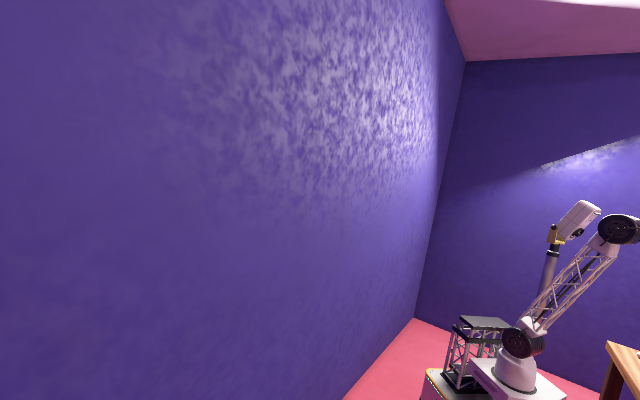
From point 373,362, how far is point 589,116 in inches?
104.73

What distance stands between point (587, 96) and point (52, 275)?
3448 mm

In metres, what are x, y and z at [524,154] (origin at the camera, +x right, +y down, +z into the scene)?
(1.846, -0.411, 2.696)

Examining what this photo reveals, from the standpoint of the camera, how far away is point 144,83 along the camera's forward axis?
2.015 ft

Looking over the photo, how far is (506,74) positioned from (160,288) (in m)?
3.248

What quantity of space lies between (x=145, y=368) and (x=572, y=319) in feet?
10.406

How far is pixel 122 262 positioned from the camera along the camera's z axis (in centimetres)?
64.7

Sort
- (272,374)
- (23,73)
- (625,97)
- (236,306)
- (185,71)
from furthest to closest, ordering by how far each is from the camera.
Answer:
(625,97) > (272,374) > (236,306) > (185,71) > (23,73)

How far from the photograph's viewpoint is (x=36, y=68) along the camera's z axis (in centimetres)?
48.0

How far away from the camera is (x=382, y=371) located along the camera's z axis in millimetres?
2264

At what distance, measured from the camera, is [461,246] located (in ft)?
9.791

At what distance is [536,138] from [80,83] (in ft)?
10.422

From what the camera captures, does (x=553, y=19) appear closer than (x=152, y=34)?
No

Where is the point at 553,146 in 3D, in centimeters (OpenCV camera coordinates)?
(201.9, -46.2, 258.2)

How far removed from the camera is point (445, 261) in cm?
306.7

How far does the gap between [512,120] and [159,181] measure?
304.9 centimetres

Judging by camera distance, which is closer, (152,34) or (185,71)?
(152,34)

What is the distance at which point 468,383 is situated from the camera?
5.766 ft

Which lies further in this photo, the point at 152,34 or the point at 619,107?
the point at 619,107

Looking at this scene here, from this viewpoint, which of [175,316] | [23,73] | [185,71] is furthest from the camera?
[175,316]

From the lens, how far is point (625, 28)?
6.664ft

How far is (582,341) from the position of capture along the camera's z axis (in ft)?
8.145

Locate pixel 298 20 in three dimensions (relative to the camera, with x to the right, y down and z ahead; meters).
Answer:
(-0.068, -0.567, 0.943)
